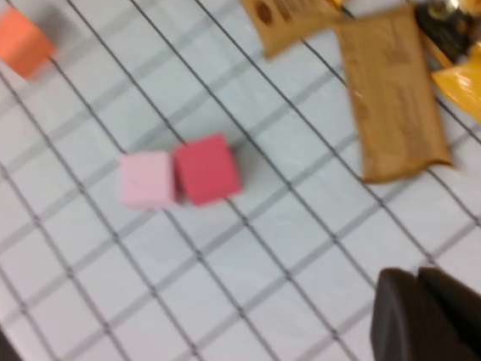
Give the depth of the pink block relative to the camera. 0.344 meters
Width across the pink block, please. 0.038 meters
